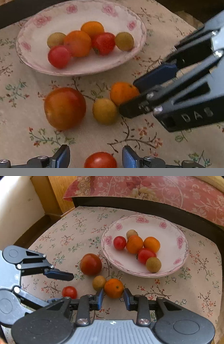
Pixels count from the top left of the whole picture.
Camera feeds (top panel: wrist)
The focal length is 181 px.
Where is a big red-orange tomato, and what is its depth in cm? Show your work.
Location: (65, 108)
Endpoints: (59, 88), (71, 128)
Size in the image = sqrt((71 - 59)^2 + (128 - 88)^2) = 42 px
True size ≈ 4.2 cm
Depth = focal length * true size / size in the image = 181 * 4.2 / 42 = 18.1 cm
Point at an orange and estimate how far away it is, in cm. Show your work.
Location: (123, 92)
Endpoints: (110, 98), (133, 85)
Size in the image = sqrt((133 - 110)^2 + (98 - 85)^2) = 26 px
True size ≈ 2.9 cm
Depth = focal length * true size / size in the image = 181 * 2.9 / 26 = 20.2 cm
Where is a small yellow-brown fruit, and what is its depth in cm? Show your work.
Location: (104, 111)
Endpoints: (101, 98), (108, 125)
Size in the image = sqrt((108 - 101)^2 + (125 - 98)^2) = 28 px
True size ≈ 2.8 cm
Depth = focal length * true size / size in the image = 181 * 2.8 / 28 = 18.1 cm
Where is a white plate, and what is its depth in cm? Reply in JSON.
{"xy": [48, 24], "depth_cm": 27.2}
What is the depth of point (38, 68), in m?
0.195
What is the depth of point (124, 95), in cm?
18.5
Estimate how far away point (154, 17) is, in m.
0.299
